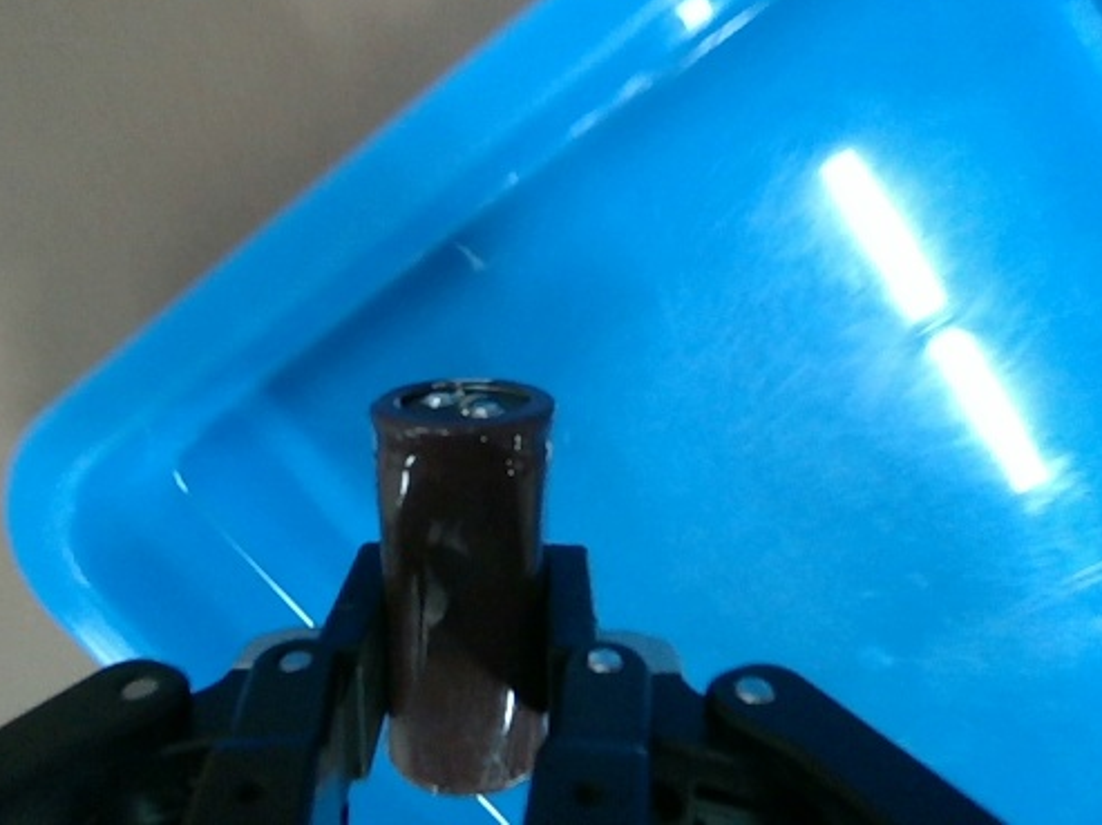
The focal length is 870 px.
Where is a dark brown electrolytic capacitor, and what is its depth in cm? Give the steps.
Position in the image: (461, 443)
Endpoints: (385, 586), (539, 586)
Span in pixels = 539 - 385 = 154 px
Actual span ≈ 2.4 cm
Depth = focal length × actual span / span in pixels = 870 × 2.4 / 154 = 13.6 cm
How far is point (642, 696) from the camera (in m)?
0.111
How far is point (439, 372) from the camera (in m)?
0.186
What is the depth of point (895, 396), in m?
0.183
